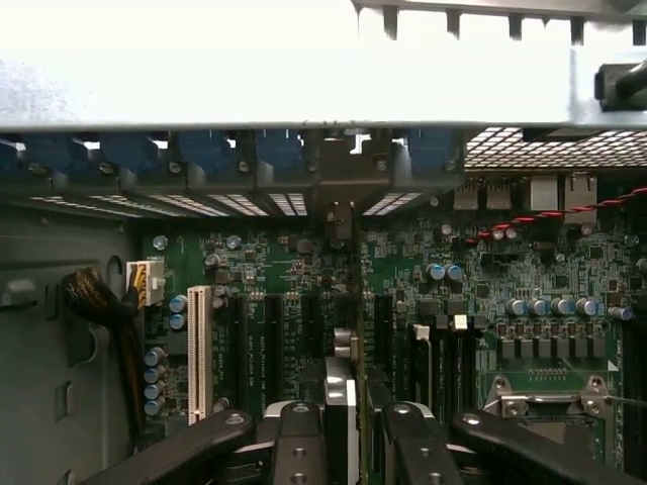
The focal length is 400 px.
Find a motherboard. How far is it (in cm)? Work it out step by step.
Location: (501, 322)
Endpoints: (145, 327), (622, 338)
Span in pixels = sqrt((622 - 145)^2 + (338 - 327)^2) = 477 px
True span ≈ 27.4 cm
Depth = focal length * true span / span in pixels = 400 * 27.4 / 477 = 23.0 cm
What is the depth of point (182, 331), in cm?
22.1
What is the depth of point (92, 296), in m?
0.159
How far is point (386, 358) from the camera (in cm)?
22.2
